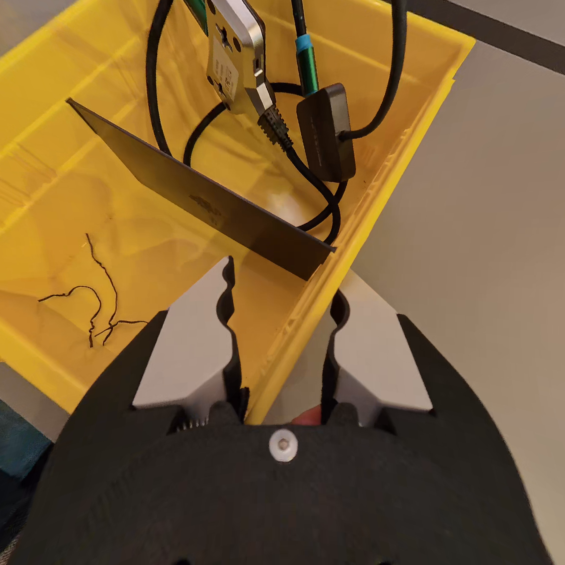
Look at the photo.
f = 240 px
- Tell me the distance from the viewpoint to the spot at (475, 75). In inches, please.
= 10.6
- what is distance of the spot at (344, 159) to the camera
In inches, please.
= 6.8
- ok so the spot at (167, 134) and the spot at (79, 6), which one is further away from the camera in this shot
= spot at (167, 134)
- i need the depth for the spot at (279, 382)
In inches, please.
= 4.0
